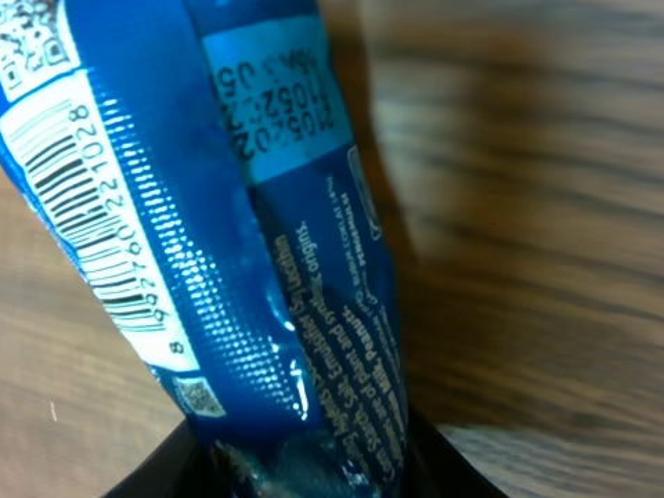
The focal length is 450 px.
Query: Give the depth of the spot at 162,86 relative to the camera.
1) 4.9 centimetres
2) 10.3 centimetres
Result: 1) 4.9 centimetres
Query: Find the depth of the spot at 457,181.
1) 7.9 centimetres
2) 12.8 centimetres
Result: 1) 7.9 centimetres
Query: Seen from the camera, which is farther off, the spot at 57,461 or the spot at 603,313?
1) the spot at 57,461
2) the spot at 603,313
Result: 1) the spot at 57,461
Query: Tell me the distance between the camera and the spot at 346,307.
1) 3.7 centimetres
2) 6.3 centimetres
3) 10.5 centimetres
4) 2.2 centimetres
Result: 2) 6.3 centimetres
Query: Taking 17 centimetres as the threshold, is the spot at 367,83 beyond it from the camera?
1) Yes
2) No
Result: 2) No
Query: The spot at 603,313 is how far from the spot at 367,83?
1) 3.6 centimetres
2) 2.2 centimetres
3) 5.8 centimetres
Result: 3) 5.8 centimetres
